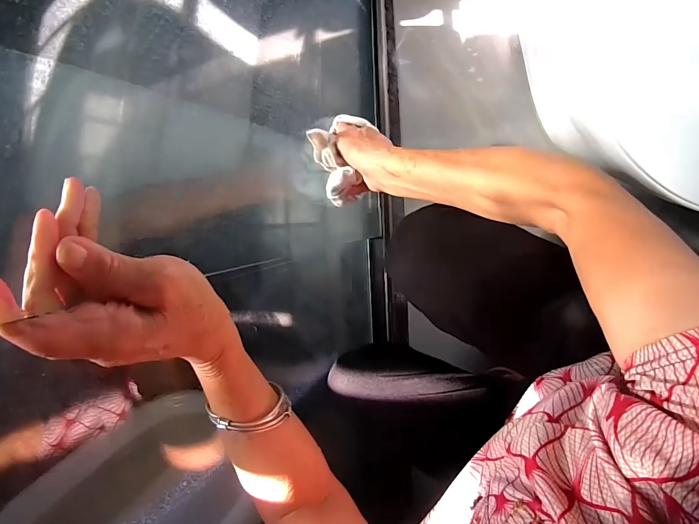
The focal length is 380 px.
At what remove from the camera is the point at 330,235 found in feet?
2.561

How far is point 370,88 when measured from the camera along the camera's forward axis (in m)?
0.678

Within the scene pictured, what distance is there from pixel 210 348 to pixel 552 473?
19.5 cm

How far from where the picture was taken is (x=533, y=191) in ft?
0.866

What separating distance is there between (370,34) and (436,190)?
0.483 metres

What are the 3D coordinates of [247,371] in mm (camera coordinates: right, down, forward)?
(-68, 72, 240)

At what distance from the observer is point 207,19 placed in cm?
56.6

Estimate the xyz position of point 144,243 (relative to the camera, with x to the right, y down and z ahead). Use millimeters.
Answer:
(-561, -42, 933)

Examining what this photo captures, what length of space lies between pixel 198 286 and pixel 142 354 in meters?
0.047

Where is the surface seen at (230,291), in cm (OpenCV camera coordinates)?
(-29.6, 7.6, 91.5)

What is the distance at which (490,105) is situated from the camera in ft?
2.010

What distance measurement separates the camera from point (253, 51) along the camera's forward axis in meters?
0.723

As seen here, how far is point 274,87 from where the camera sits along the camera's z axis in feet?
2.531

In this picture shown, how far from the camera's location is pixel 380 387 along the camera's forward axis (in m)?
0.451

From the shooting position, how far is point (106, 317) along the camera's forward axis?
148 millimetres

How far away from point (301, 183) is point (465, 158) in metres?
0.514
